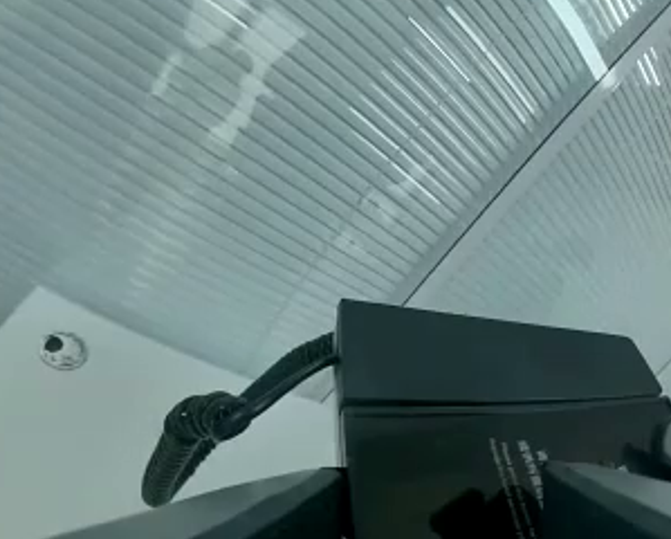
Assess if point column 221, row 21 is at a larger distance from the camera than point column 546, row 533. yes
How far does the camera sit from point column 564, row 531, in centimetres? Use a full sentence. The camera depth at point column 564, row 531 is 6.5 centimeters.
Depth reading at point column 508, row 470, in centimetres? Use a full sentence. The camera depth at point column 508, row 470 is 8.8 centimeters.
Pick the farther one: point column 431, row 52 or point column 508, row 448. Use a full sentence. In terms of distance to the camera, between point column 431, row 52 and point column 508, row 448 the larger belongs to point column 431, row 52.
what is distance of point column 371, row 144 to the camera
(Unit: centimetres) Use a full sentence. By my estimate, point column 371, row 144 is 47.9 centimeters from the camera.
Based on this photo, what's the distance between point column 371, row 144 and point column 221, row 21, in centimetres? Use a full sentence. Measured in 3D, the distance from point column 371, row 144 to point column 221, row 21 is 25.6 centimeters.
